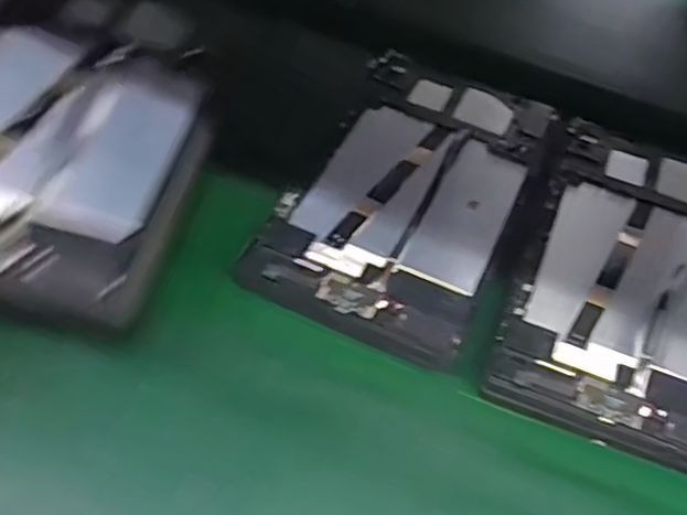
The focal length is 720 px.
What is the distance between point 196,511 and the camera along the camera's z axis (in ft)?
1.502

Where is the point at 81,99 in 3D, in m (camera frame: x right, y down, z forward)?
(-0.160, -0.097, 0.458)

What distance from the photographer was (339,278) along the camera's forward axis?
1.519 ft

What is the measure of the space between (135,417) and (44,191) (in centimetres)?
14.4

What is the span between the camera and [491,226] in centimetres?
49.3

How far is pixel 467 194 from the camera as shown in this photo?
506 millimetres

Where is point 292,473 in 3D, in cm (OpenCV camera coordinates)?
(-3.2, 14.3, 48.4)

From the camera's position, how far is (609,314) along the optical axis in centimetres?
45.1

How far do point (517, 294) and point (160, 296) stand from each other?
0.226 meters

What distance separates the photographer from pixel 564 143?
0.540m

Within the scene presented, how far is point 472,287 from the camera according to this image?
463 mm

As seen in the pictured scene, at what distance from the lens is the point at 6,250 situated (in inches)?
15.87

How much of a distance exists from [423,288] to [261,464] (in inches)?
6.16

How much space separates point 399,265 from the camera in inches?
18.51

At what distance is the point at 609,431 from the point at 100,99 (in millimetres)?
371

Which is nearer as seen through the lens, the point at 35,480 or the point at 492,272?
the point at 35,480

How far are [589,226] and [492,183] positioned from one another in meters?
0.075

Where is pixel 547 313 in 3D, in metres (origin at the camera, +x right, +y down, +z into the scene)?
(0.132, 0.036, 0.454)

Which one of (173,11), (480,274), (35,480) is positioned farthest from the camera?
(173,11)

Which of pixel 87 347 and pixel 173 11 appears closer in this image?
pixel 87 347

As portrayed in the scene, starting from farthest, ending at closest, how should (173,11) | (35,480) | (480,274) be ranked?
(173,11), (480,274), (35,480)

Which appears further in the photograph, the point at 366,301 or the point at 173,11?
the point at 173,11

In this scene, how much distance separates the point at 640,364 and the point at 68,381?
1.114 feet
